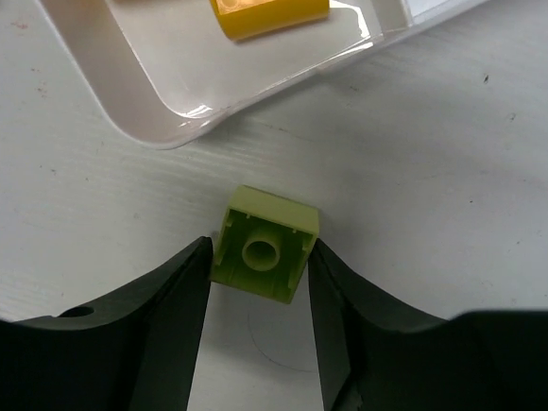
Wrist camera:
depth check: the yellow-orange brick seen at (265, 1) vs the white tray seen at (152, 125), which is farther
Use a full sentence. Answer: Given the yellow-orange brick seen at (265, 1) and the white tray seen at (152, 125), the farther one from the lens is the white tray.
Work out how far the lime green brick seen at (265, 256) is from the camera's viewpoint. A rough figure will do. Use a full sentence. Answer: The camera sees the lime green brick seen at (265, 256) at a depth of 0.14 m.
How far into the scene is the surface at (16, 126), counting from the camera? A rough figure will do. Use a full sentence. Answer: The surface at (16, 126) sits 0.14 m from the camera.
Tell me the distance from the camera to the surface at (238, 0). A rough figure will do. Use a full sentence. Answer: From the viewpoint of this photo, the surface at (238, 0) is 0.10 m away.
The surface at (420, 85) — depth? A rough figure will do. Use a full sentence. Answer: The depth at the surface at (420, 85) is 0.12 m.
